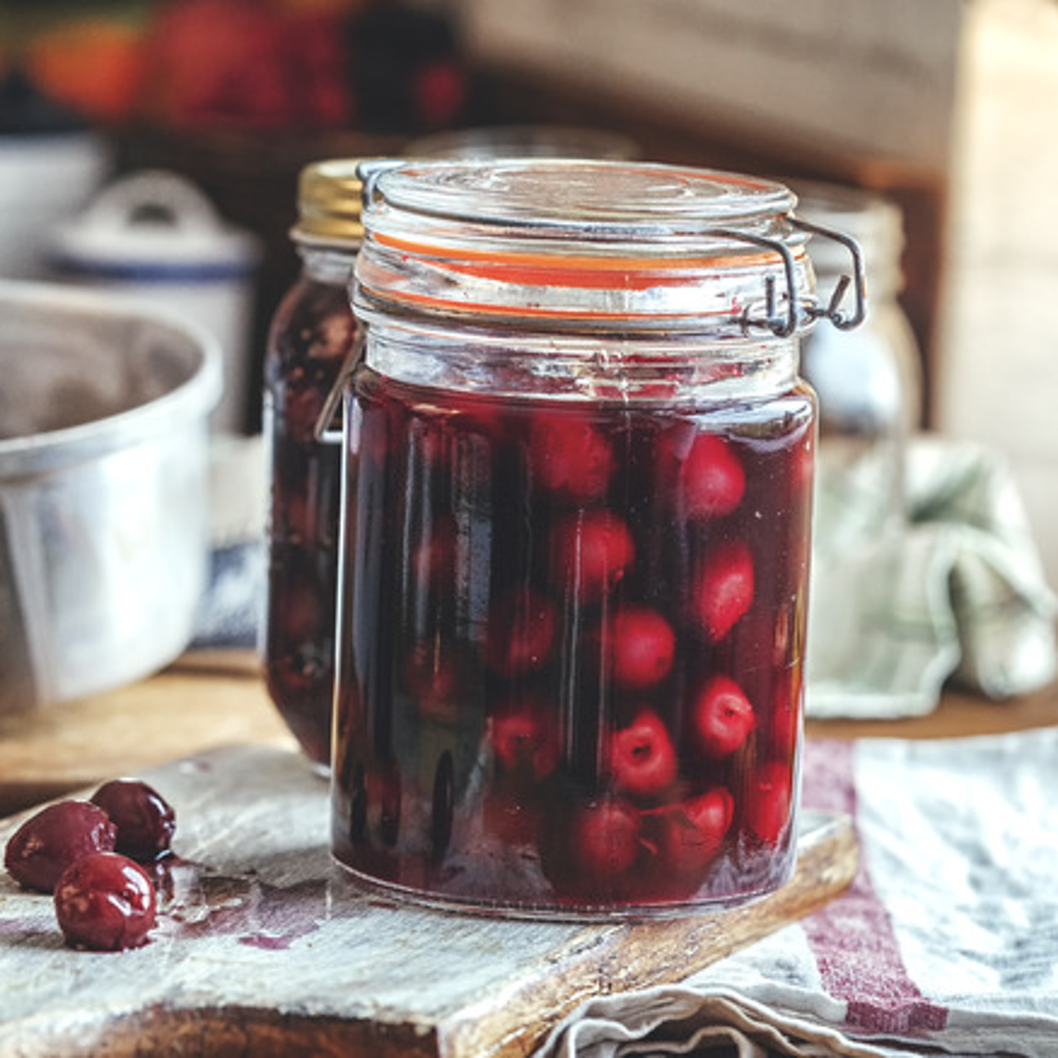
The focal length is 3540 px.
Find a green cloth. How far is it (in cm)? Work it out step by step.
Pixel: (923, 585)
Edges: (907, 716), (938, 438)
Apparent size = sqrt((938 - 907)**2 + (716 - 438)**2) = 280 px
Physical size ~ 8.5 cm
Distance = focal length * physical size / apparent size = 3540 * 8.5 / 280 = 107.5 cm
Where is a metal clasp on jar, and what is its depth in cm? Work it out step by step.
Pixel: (791, 303)
Edges: (711, 233), (863, 310)
Apparent size = sqrt((863 - 711)**2 + (310 - 233)**2) = 170 px
Physical size ~ 3.8 cm
Distance = focal length * physical size / apparent size = 3540 * 3.8 / 170 = 79.1 cm
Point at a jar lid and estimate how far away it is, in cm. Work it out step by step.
Pixel: (588, 247)
Edges: (365, 233), (810, 266)
Apparent size = sqrt((810 - 365)**2 + (266 - 233)**2) = 446 px
Physical size ~ 9.9 cm
Distance = focal length * physical size / apparent size = 3540 * 9.9 / 446 = 78.6 cm
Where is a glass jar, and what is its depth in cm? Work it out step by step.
Pixel: (571, 537)
Edges: (556, 914), (585, 167)
Apparent size = sqrt((585 - 556)**2 + (914 - 167)**2) = 748 px
Physical size ~ 16.6 cm
Distance = focal length * physical size / apparent size = 3540 * 16.6 / 748 = 78.6 cm
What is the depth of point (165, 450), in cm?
96.6
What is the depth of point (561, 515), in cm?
77.7
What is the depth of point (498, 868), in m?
0.798
